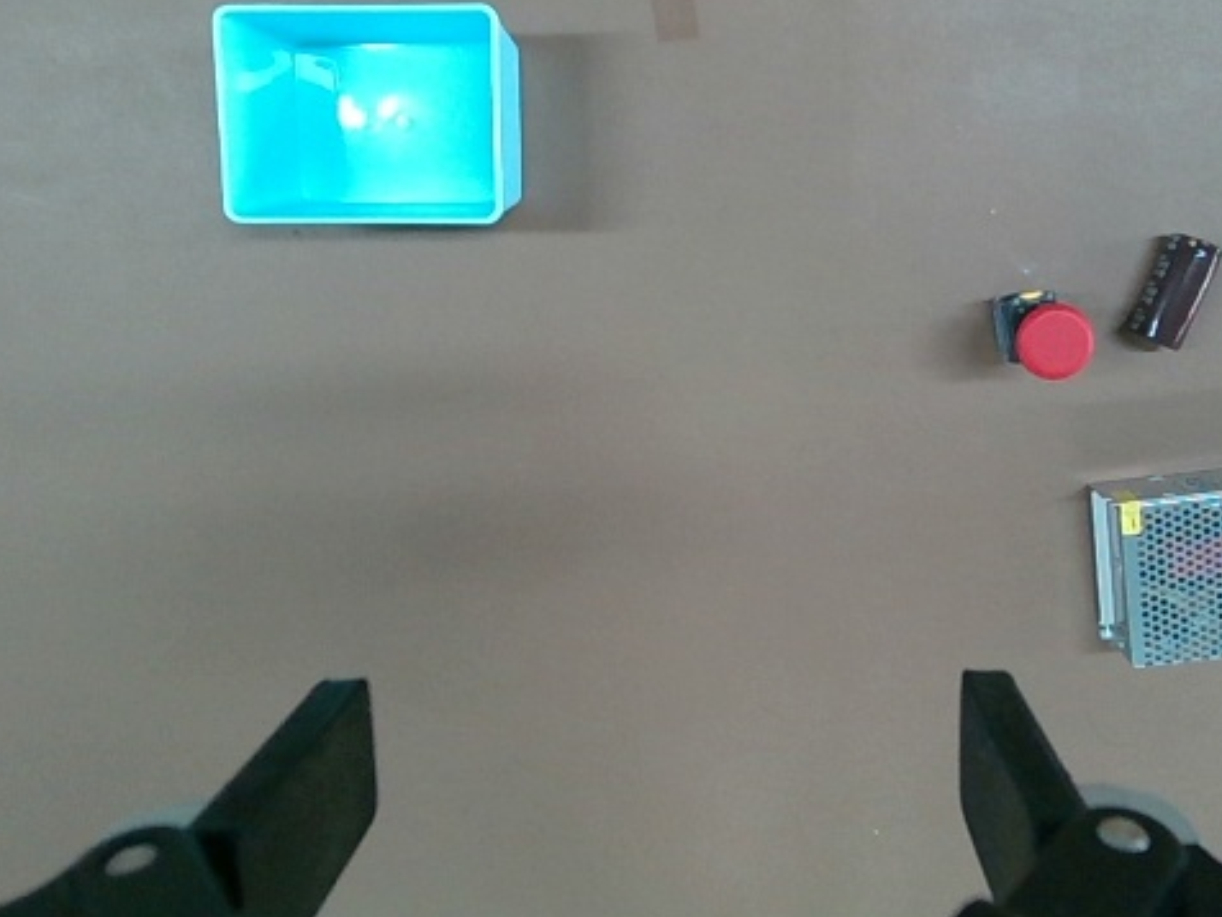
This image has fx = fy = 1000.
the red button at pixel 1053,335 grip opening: 0.039 metres
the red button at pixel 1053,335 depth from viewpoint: 0.499 metres
